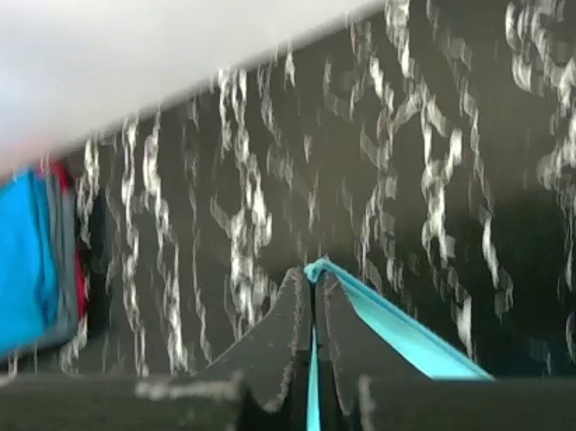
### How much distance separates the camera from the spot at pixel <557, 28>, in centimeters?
48.1cm

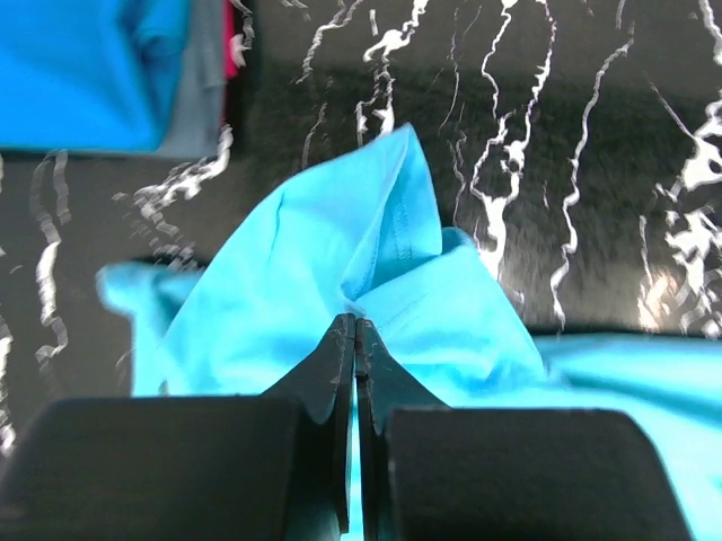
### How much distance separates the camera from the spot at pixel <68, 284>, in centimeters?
25.6cm

